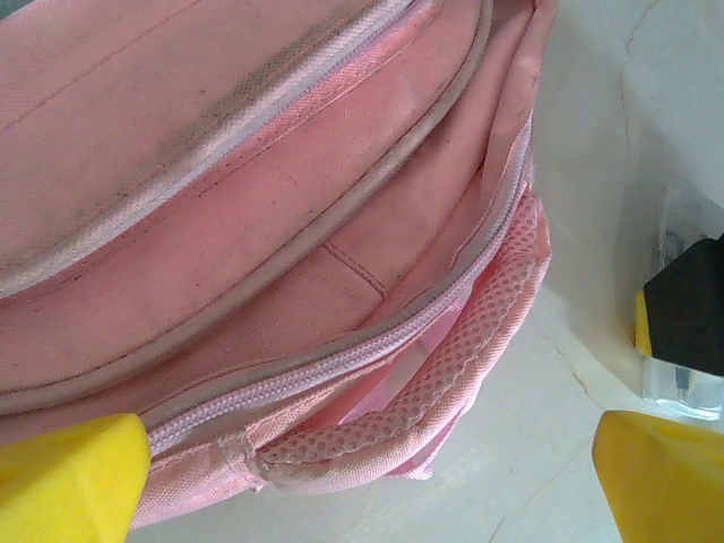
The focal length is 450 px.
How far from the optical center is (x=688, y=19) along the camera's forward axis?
1.079 ft

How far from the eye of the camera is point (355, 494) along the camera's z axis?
0.18 meters

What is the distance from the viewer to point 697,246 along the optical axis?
197 mm

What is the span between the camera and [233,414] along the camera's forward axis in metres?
0.11

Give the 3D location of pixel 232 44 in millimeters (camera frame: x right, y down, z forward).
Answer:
(-35, -61, 119)

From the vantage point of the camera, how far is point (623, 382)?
237 mm

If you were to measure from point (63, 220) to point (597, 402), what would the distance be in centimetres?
24.3

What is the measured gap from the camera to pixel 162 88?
0.376 feet

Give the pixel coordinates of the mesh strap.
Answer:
(451,373)

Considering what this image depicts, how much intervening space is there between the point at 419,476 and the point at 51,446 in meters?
0.14

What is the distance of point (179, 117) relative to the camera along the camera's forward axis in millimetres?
114

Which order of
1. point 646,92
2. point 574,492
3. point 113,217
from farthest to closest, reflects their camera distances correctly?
point 646,92
point 574,492
point 113,217

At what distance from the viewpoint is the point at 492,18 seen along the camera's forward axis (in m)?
0.16

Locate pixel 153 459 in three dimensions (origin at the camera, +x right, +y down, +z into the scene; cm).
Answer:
(-5.2, 4.7, 10.9)

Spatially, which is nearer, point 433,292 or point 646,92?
point 433,292

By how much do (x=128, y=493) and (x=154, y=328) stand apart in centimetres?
4.3

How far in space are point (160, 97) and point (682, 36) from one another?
0.38m

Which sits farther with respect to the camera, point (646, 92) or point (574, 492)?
point (646, 92)
